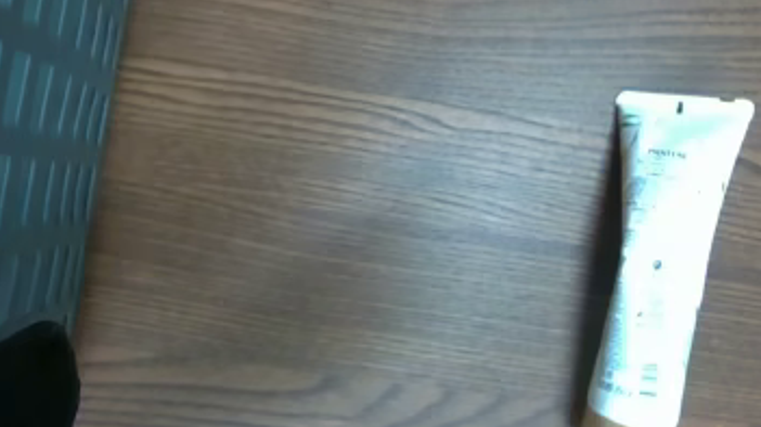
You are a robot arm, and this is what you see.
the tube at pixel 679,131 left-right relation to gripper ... Right
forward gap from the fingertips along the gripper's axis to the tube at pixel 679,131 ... 11.2 inches
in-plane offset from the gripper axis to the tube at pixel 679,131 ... 5.4 inches right, 4.4 inches down
